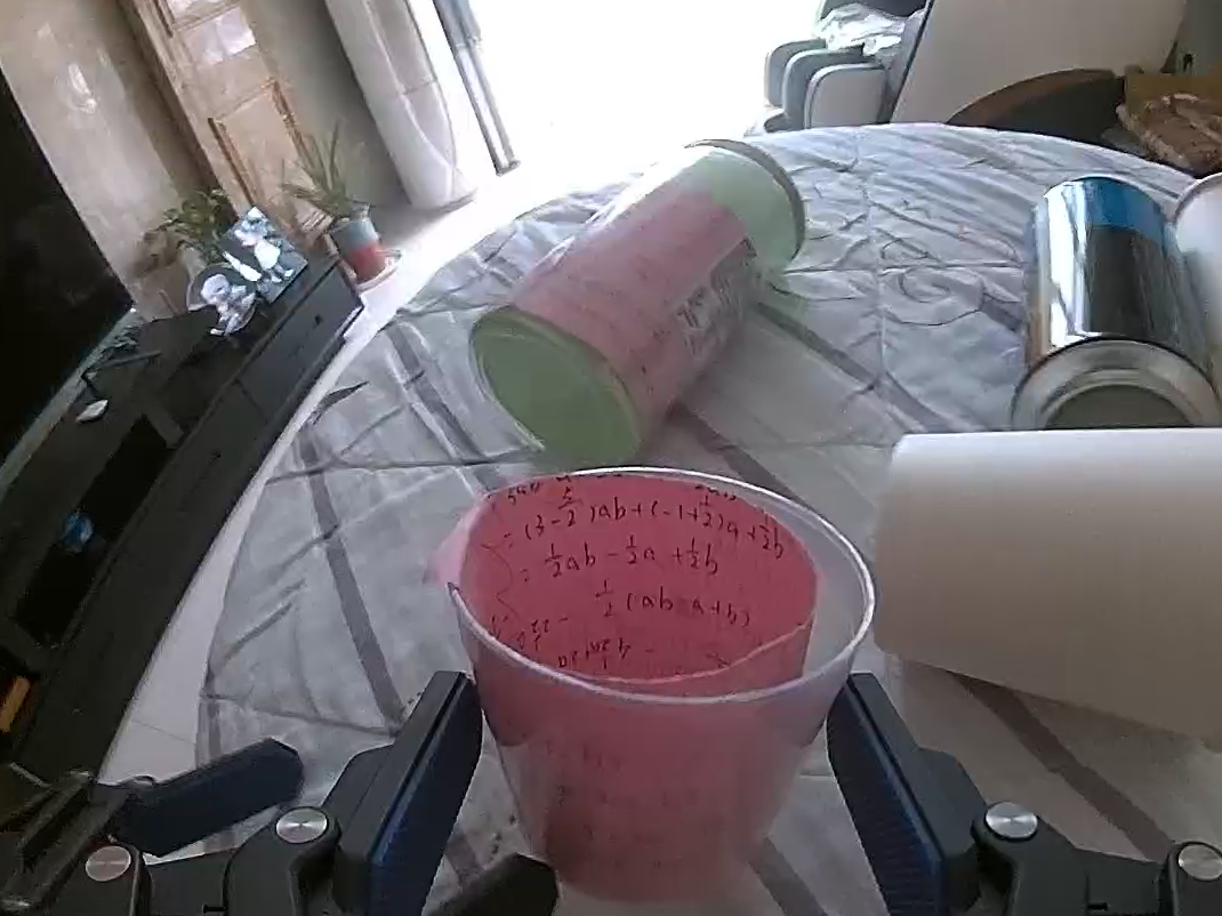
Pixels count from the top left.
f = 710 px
How wide is the green-ended canister seen at [629, 345], so I know how far to open the claw?
A. 3.3 cm
B. 6.2 cm
C. 11.7 cm
D. 22.0 cm
Answer: B. 6.2 cm
Tell me which of the green-ended canister seen at [629, 345] and the white paper cup seen at [1086, 580] is more distant from the lens.
A. the green-ended canister
B. the white paper cup
Answer: A. the green-ended canister
Distance from the blue-and-silver can seen at [1115, 323] to the white paper cup seen at [1086, 580]?
A. 8.2 cm
B. 17.8 cm
Answer: A. 8.2 cm
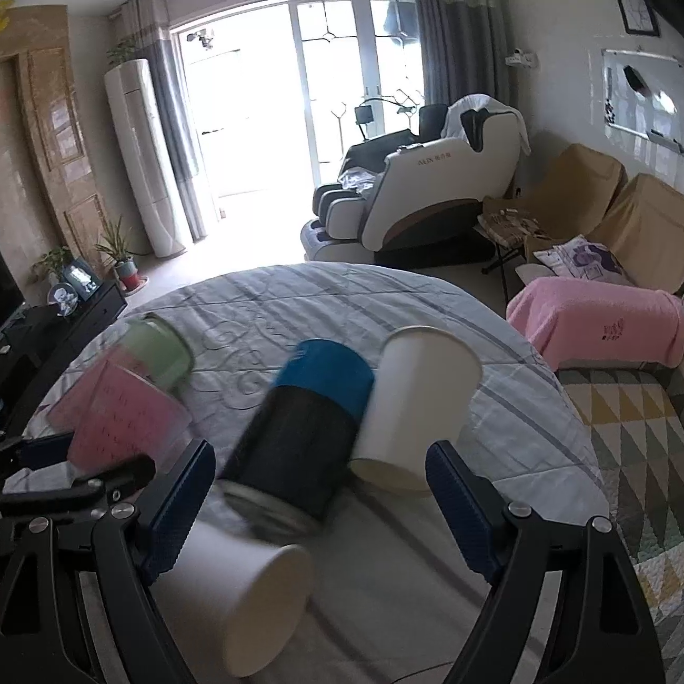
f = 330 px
How wide is the blue-and-black can seen at [304, 437], so I know how far to open the claw?
A. 6.0 cm
B. 12.6 cm
Answer: A. 6.0 cm
Distance from the white paper cup seen at [414, 409] to the blue-and-black can seen at [304, 437]?
A. 6.1 cm
B. 19.5 cm
C. 10.9 cm
D. 3.4 cm
Answer: A. 6.1 cm
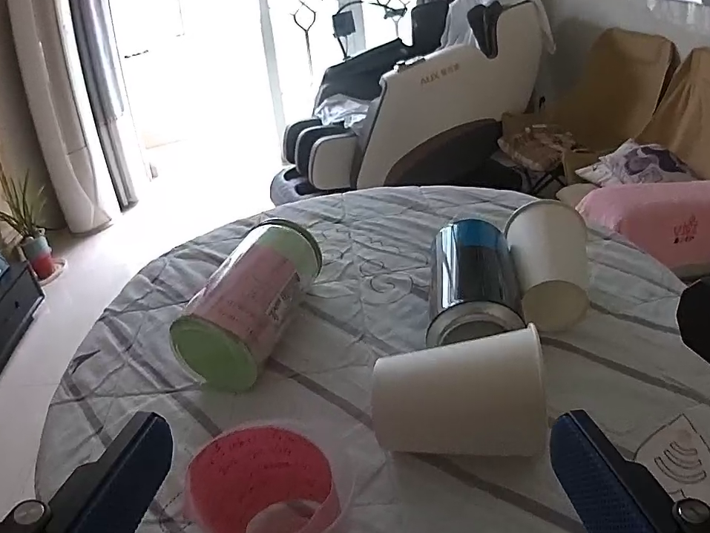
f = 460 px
How wide is the pink-and-green canister seen at [245, 306], so I know how far to open the claw?
A. 4.4 cm
B. 6.3 cm
C. 2.1 cm
D. 3.0 cm
Answer: B. 6.3 cm
Distance from the pink-and-green canister seen at [245, 306] to the toppled blue-and-black can seen at [472, 280]?
A. 30.2 cm
B. 14.7 cm
Answer: B. 14.7 cm
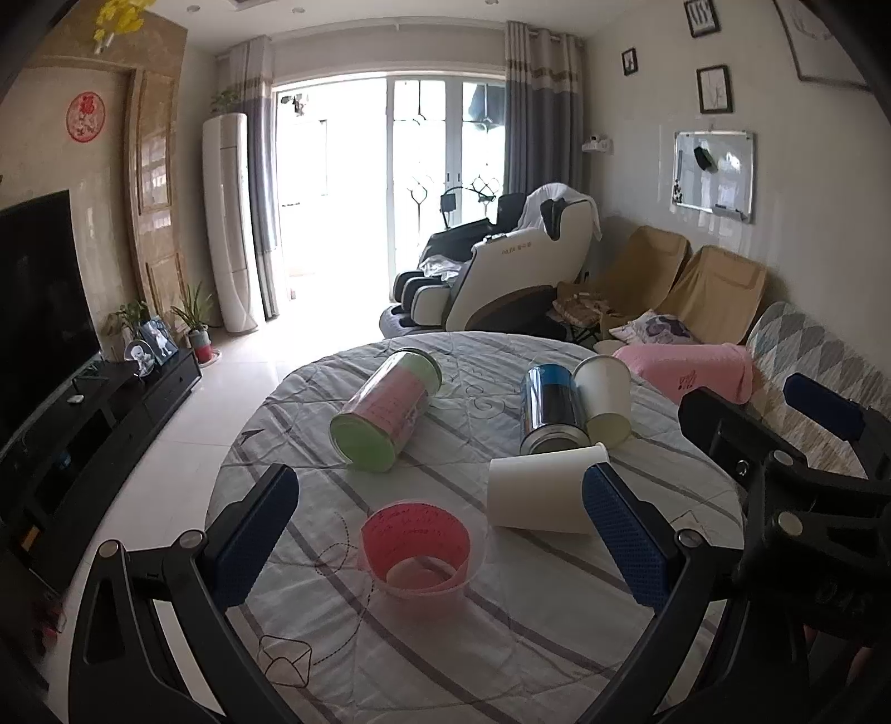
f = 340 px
Distance from the pink-and-green can seen at [386, 418] to the round cloth-covered table seen at [445, 640]?
A. 30.7 cm
B. 18.4 cm
Answer: B. 18.4 cm
